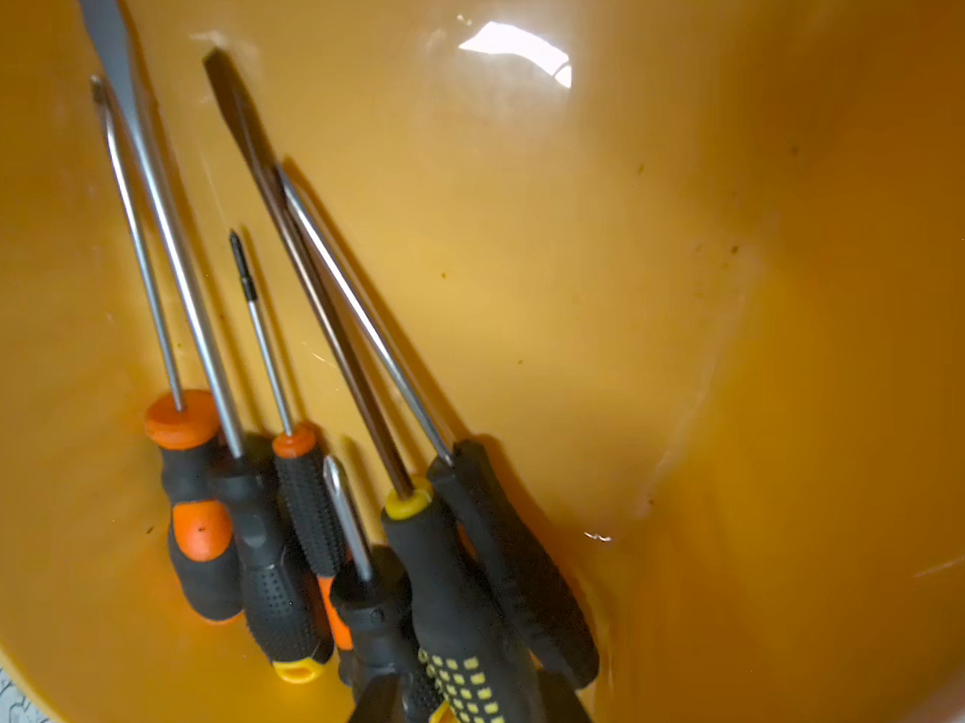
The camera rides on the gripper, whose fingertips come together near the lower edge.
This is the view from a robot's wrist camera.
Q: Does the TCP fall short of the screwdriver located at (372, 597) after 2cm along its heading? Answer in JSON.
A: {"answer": true}
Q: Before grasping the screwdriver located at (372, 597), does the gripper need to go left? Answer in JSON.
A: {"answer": true}
